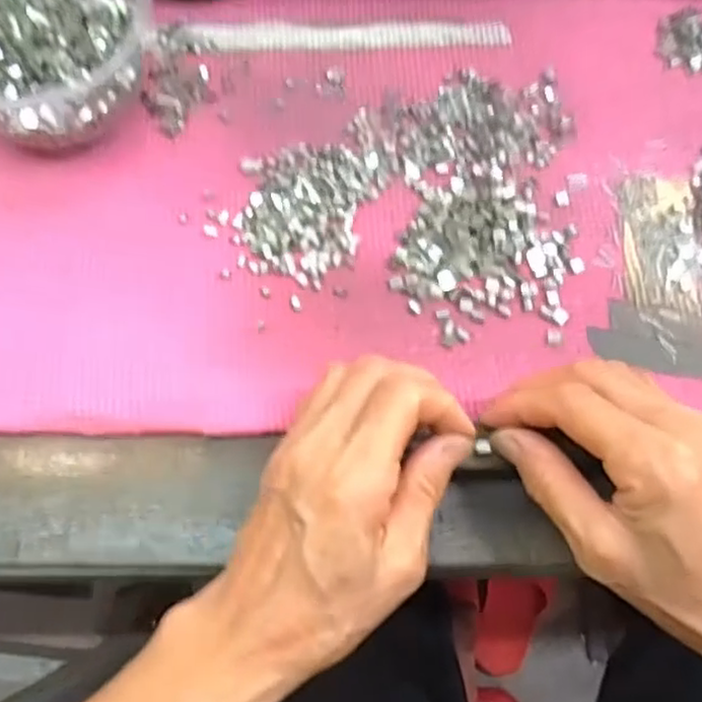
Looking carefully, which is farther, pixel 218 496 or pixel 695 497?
pixel 218 496

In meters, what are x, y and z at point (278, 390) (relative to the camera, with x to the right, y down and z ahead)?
(-0.034, 0.018, 0.337)

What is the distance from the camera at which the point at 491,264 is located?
1.174 ft

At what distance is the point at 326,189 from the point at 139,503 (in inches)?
7.11

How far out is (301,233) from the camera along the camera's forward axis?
361mm

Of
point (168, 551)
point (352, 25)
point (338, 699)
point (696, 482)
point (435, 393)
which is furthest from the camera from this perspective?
point (338, 699)

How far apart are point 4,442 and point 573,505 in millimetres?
254

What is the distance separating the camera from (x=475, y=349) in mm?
347

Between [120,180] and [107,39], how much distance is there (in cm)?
6.8

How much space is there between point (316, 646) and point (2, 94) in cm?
29.4

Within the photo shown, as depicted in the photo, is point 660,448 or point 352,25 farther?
point 352,25

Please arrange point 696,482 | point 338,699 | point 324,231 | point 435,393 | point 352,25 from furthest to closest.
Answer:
point 338,699 > point 352,25 > point 324,231 > point 435,393 > point 696,482

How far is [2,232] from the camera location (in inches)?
14.20

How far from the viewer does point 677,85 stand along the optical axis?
40.3 centimetres

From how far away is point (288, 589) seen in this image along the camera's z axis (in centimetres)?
25.5

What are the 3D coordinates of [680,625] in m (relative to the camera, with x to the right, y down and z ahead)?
(0.114, 0.095, 0.248)

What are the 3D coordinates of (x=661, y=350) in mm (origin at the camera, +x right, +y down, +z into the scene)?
(151, 0, 347)

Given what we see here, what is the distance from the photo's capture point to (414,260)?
14.09 inches

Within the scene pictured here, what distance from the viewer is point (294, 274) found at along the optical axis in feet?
1.17

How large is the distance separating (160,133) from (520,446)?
251 millimetres

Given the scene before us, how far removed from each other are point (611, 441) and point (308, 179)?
0.20 meters

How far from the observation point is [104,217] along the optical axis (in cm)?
36.7

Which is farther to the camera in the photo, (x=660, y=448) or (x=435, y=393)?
(x=435, y=393)
